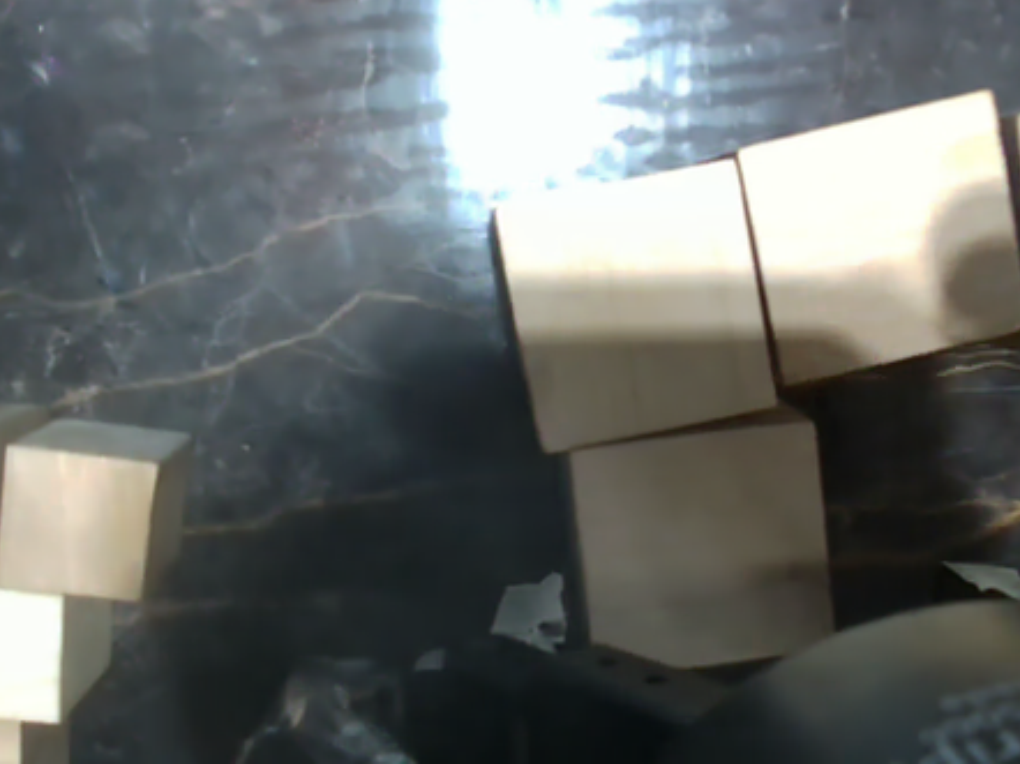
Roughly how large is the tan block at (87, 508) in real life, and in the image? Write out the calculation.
True span ≈ 3.7 cm
Edge pixels: (5, 500), (182, 518)
Span in pixels = √((182 - 5)² + (518 - 500)²) = 178 px
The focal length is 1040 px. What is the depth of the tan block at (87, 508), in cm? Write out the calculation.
Distance = focal length · true span / span in pixels = 1040 · 3.7 / 178 = 21.6 cm
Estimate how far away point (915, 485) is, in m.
0.262
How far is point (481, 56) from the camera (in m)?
0.241
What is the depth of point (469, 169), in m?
0.245
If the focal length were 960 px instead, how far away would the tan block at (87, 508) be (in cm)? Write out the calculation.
Distance = focal length · true span / span in pixels = 960 · 3.7 / 178 = 20.0 cm
